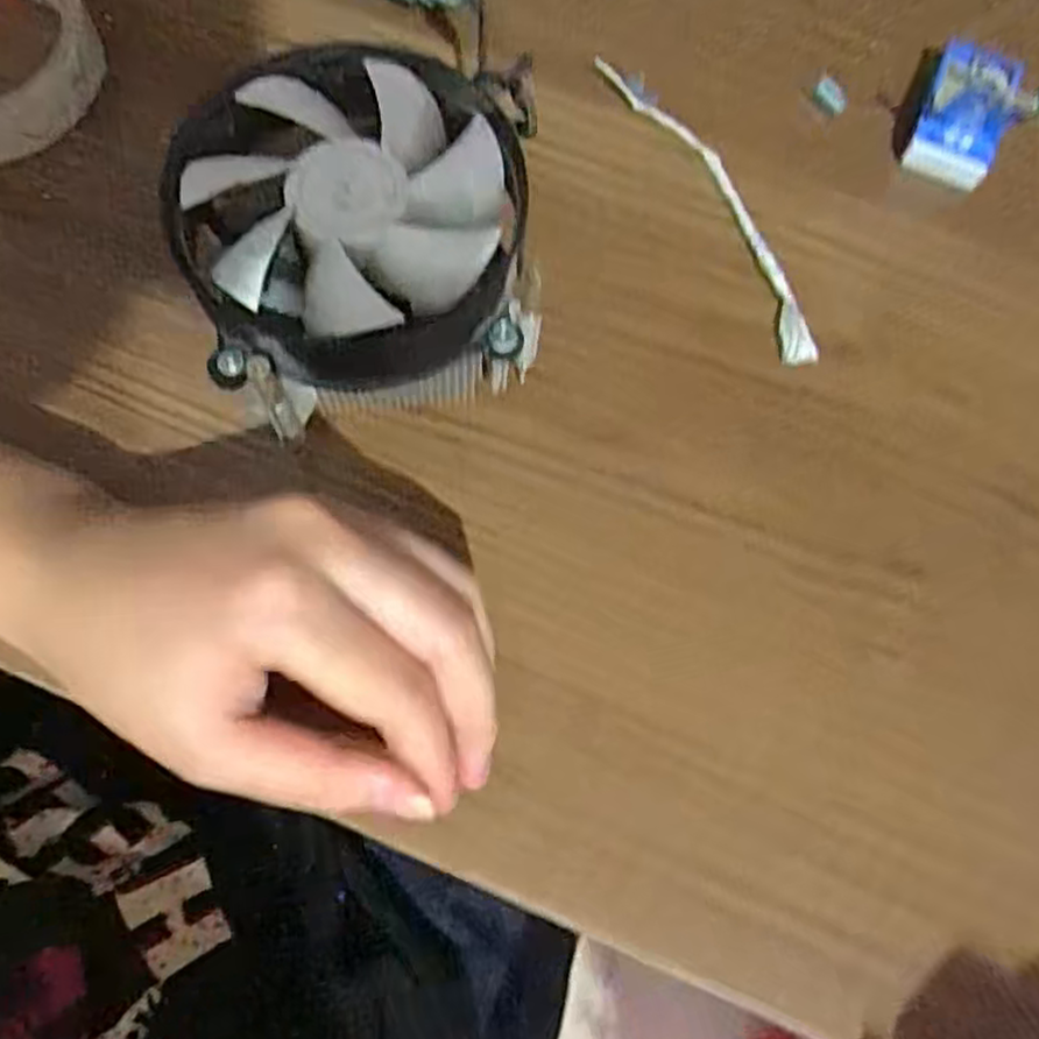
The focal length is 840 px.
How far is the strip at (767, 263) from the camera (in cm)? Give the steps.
Endpoints: (599, 57), (796, 367)
True size ≈ 13.1 cm
Size in the image = √((796 − 599)² + (367 − 57)²) = 367 px
Depth = focal length × true size / size in the image = 840 × 13.1 / 367 = 30.0 cm
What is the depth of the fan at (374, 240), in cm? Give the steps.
Endpoints: (296, 47), (294, 441)
True size ≈ 11.8 cm
Size in the image = √((296 − 294)² + (441 − 47)²) = 394 px
Depth = focal length × true size / size in the image = 840 × 11.8 / 394 = 25.2 cm
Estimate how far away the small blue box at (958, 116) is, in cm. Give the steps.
Endpoints: (994, 50), (942, 184)
True size ≈ 5.4 cm
Size in the image = √((994 − 942)² + (184 − 50)²) = 144 px
Depth = focal length × true size / size in the image = 840 × 5.4 / 144 = 31.5 cm
